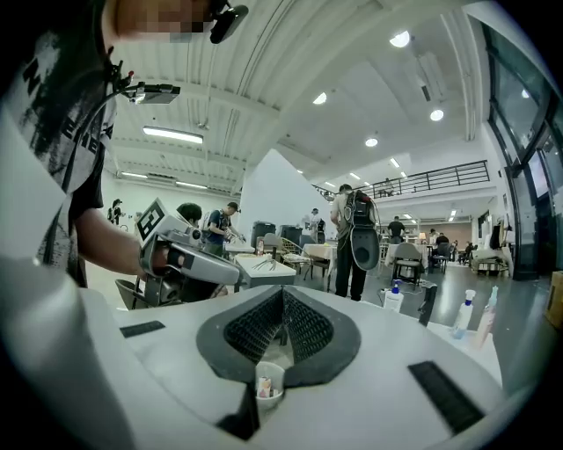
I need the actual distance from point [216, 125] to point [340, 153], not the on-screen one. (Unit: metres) 6.602 m
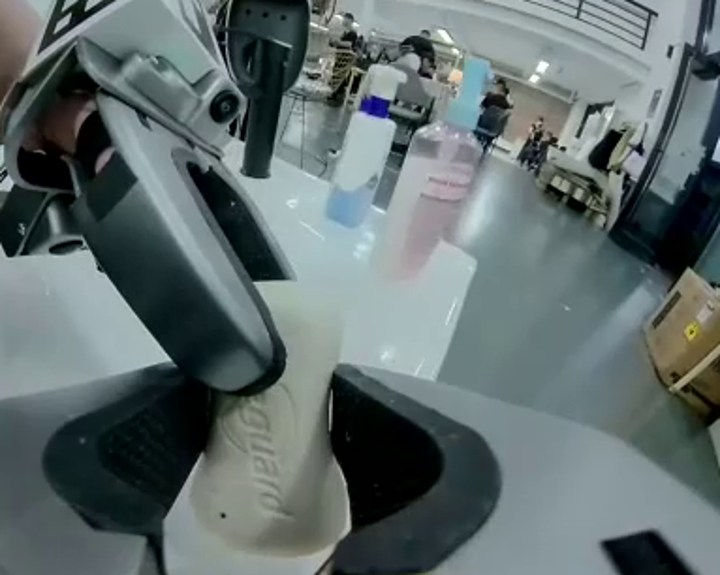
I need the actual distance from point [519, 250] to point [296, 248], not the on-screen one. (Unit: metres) 1.912 m
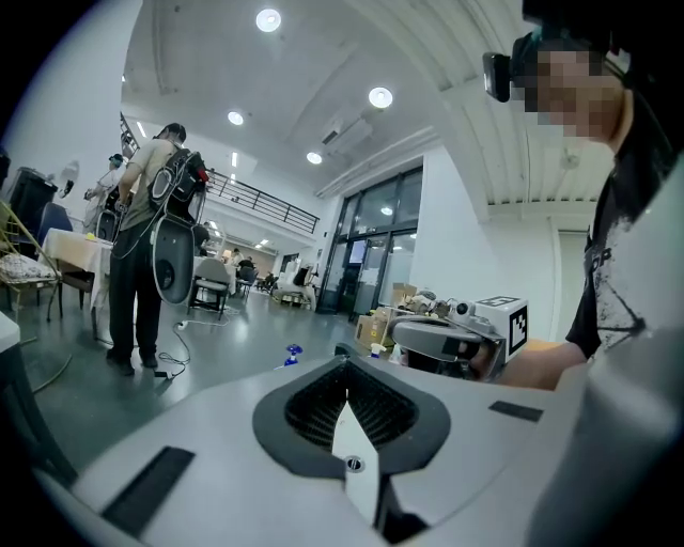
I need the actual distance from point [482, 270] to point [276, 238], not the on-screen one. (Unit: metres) 6.747 m
